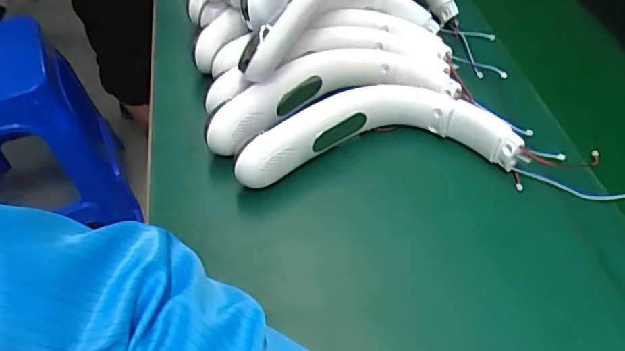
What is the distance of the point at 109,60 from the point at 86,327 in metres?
0.969

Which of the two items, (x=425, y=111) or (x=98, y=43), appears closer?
(x=425, y=111)

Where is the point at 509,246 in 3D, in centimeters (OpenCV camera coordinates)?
(15.7, 5.7, 40.9)

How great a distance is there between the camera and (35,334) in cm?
22.7

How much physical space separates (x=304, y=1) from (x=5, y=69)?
0.823 m

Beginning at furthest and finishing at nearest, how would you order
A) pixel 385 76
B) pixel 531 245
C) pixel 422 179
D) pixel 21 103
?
1. pixel 21 103
2. pixel 385 76
3. pixel 422 179
4. pixel 531 245

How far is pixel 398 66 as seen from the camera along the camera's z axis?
0.496 m

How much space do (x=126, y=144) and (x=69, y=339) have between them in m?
1.404

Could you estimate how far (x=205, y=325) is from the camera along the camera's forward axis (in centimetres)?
26.5

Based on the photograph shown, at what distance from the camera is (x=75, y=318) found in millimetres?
242

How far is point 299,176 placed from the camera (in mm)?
466

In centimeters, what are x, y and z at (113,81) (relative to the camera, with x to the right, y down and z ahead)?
(-44.3, -20.9, 114.1)

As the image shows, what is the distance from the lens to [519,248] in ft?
1.334

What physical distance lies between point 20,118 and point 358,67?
86.1 centimetres

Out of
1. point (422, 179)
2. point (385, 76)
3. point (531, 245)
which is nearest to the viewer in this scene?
point (531, 245)

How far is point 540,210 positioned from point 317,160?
0.196 m

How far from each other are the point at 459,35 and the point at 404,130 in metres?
0.167

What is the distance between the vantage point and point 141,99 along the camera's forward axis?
116.3 cm

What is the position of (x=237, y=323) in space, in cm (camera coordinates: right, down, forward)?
(-4.0, 7.9, 27.5)

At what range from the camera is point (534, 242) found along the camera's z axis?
40.7 centimetres

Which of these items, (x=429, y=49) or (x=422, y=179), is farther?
(x=429, y=49)

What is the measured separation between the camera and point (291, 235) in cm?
43.1

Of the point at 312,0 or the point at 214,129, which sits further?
the point at 312,0
